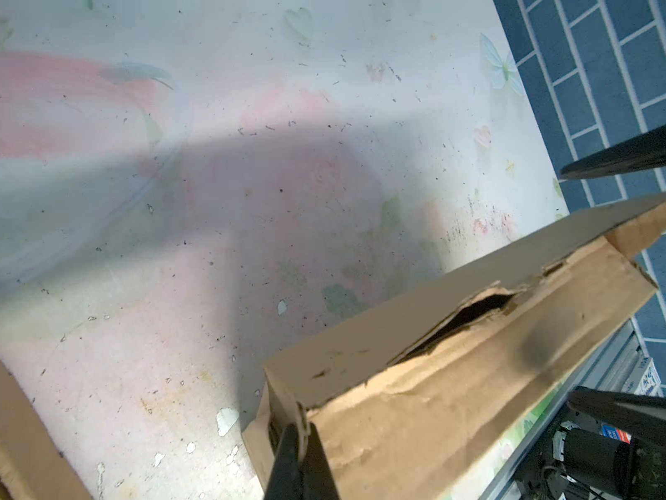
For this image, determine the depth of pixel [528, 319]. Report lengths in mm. Approximately 163 mm.
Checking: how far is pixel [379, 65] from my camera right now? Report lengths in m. Approximately 0.378 m.
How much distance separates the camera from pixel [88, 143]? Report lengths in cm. Approximately 20.2 cm.
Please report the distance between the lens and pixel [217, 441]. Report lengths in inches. Approximately 8.3 in.
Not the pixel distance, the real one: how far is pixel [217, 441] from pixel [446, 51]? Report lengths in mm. Approximately 541 mm.
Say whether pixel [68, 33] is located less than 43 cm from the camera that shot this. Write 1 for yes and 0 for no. 1
